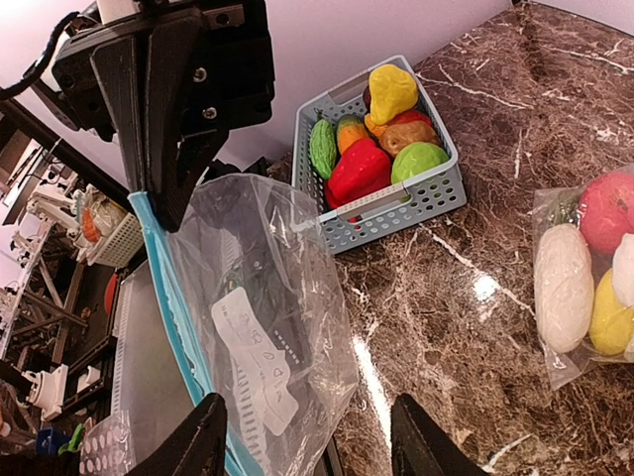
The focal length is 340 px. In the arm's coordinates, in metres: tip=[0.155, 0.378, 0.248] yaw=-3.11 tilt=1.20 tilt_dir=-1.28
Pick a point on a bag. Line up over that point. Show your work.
Bag: at (584, 223)
Spot straight below the gripper: (455, 436)
Offset right in the image ~ 0.167 m
Offset up in the image ~ 0.135 m
Image right, in the arm's axes = (cos(yaw), sin(yaw)) = (cos(-3.11), sin(-3.11)) = (-1.000, -0.032)
Image up, in the arm's axes = (-sin(yaw), cos(yaw)) = (0.032, -1.000)
Move = offset right * image right + offset up * image up = 0.167 * (-1.000, -0.032) + 0.135 * (0.032, -1.000) = (-0.163, -0.140) m
Goal = tip + move = (0.155, 0.378) + (-0.163, -0.140) = (-0.008, 0.238) m
Distance to move = sqrt((-0.163)**2 + (-0.140)**2) = 0.215 m
Lined up before the move (within 0.02 m)? 0.215 >= 0.02, so no
